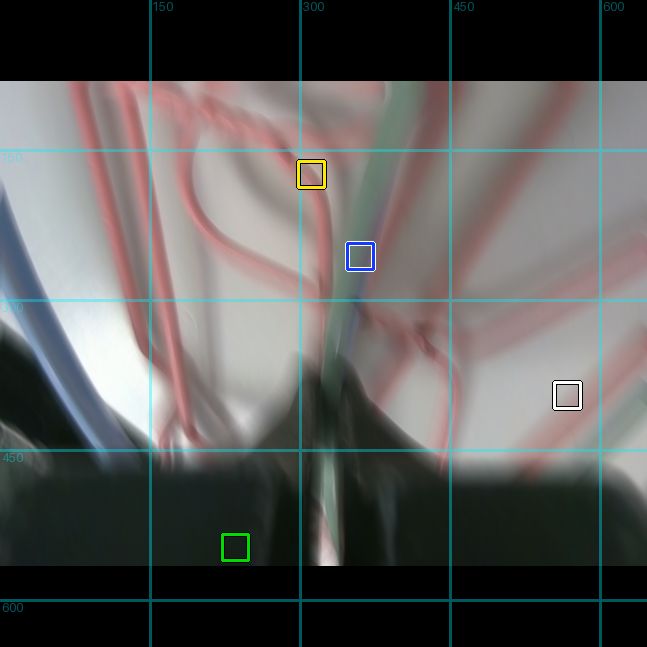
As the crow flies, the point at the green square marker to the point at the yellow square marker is 11.3 cm.
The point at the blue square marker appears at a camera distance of 11.5 cm.
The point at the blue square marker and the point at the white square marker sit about 9.4 cm from each other.
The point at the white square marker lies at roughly 15.0 cm from the camera.
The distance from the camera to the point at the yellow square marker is 12.7 cm.
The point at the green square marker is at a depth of 3.0 cm.
